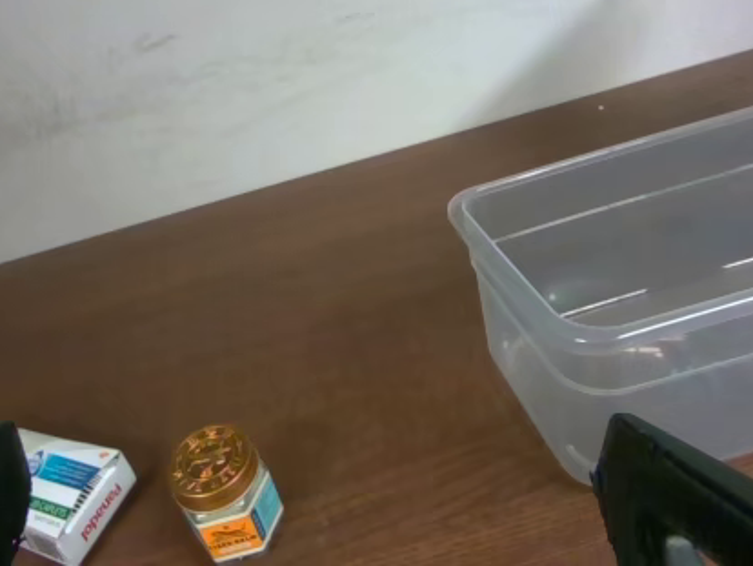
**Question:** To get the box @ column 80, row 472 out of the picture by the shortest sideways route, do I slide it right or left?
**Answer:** left

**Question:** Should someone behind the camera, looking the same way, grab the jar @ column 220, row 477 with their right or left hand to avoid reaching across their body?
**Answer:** left

